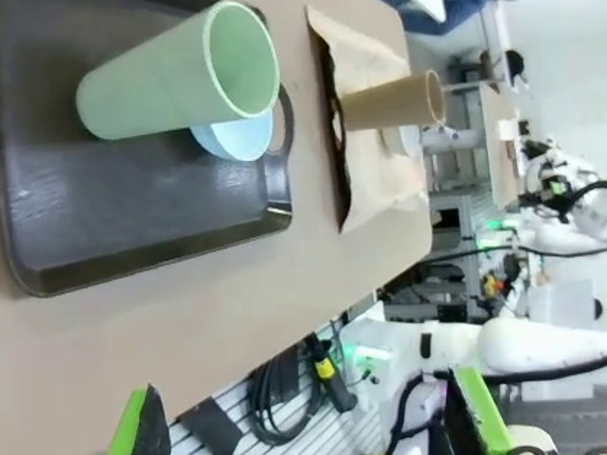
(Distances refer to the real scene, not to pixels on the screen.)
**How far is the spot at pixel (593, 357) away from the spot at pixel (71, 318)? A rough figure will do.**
around 94 cm

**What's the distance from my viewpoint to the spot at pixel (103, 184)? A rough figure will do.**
around 44 cm

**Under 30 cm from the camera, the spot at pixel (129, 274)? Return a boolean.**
false

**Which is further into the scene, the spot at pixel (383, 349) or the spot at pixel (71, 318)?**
the spot at pixel (383, 349)

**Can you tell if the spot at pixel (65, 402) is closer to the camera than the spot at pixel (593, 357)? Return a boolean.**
true

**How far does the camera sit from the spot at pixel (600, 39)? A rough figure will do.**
around 453 cm

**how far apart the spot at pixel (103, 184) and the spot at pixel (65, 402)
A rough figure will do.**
around 19 cm

